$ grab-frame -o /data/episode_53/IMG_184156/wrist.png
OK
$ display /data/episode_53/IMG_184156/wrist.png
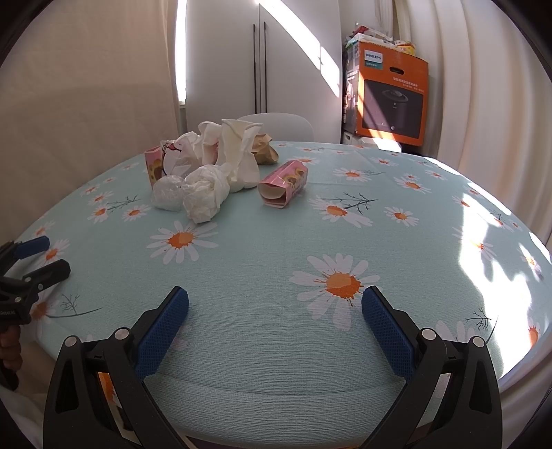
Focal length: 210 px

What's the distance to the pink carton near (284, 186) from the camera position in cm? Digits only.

20.1

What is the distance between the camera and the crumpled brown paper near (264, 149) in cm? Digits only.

31.8

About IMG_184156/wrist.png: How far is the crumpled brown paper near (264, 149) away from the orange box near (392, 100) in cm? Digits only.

96.4

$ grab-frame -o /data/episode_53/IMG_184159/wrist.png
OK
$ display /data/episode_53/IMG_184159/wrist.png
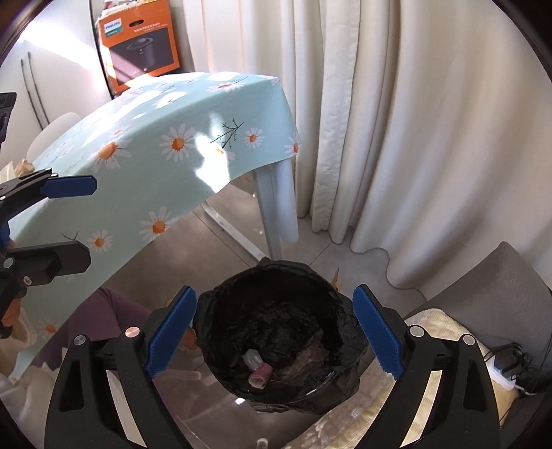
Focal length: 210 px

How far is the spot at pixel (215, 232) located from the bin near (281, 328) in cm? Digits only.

69.0

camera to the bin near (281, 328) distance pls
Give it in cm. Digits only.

44.3

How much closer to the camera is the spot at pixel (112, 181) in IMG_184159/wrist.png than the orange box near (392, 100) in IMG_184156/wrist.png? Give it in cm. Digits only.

60.0

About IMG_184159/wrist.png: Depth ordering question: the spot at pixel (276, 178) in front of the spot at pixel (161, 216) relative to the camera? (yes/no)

No.

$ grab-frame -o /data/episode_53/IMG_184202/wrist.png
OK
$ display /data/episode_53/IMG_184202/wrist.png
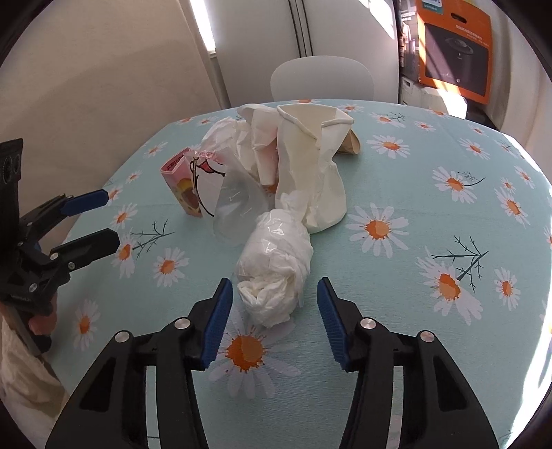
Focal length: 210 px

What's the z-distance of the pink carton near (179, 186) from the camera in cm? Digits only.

17.4

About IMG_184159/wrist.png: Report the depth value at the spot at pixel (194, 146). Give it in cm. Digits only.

27.7

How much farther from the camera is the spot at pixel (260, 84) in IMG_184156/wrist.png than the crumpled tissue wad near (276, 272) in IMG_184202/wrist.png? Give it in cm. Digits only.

93.2

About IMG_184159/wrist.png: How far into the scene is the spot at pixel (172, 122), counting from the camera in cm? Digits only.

23.1

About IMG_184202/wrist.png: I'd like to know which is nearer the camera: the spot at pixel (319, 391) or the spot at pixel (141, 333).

spot at pixel (319, 391)

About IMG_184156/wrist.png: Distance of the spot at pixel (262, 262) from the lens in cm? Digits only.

14.8

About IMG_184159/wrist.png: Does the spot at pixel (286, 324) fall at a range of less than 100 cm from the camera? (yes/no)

Yes.

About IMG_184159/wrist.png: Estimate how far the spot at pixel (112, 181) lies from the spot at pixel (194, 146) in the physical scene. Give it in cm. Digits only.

12.8

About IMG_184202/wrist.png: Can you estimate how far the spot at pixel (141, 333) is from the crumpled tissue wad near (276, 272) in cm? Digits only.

12.7

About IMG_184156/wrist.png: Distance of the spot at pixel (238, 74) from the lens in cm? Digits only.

101.1

